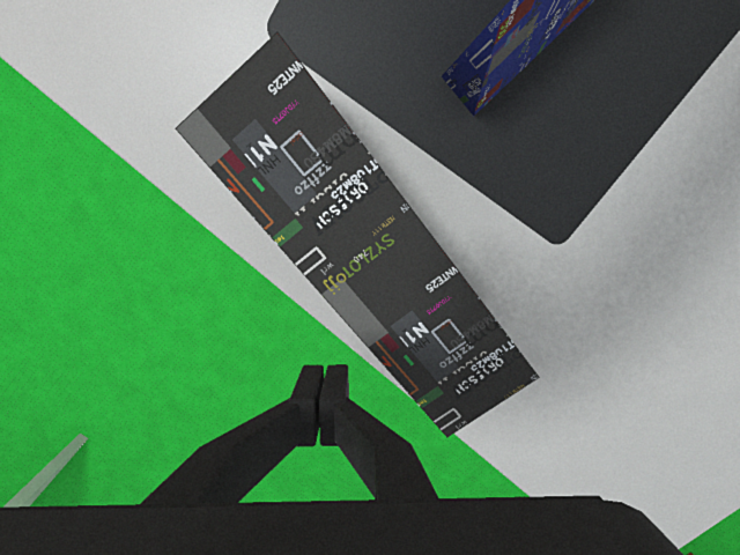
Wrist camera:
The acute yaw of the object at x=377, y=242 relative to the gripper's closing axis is 52 deg.
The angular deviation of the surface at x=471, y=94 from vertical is 0 deg.
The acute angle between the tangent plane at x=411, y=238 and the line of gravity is 90 deg.
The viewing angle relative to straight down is 17 deg.
